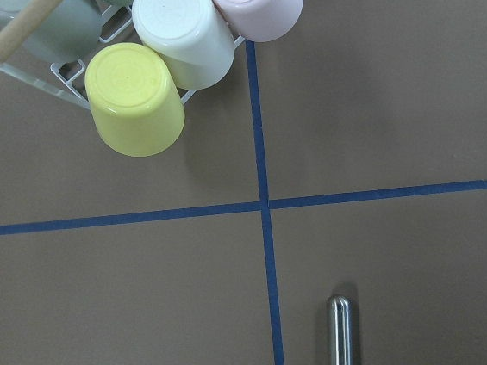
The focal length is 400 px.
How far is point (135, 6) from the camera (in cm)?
28.4
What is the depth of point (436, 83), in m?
0.43
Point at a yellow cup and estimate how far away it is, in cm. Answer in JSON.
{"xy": [136, 107], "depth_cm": 28.0}
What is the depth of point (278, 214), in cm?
42.4
